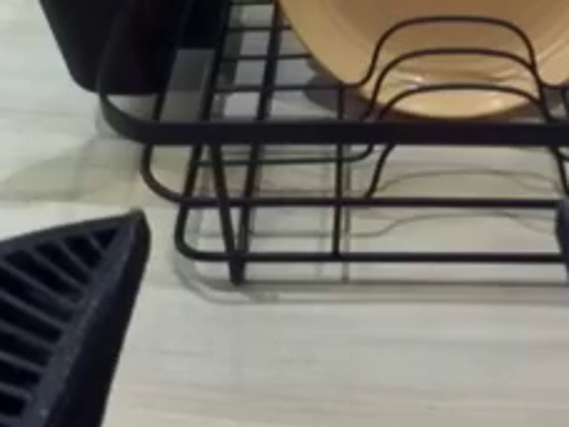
What's the distance from my viewpoint to point (310, 153) (mm)? No need to be exact.
438
Estimate depth: point (520, 68). Use mm. No need to be exact.
440
depth from camera for point (413, 358)
Use mm. No need to be exact.
350
Let me know the depth of point (88, 18). Use mm. No need to be exact.
390
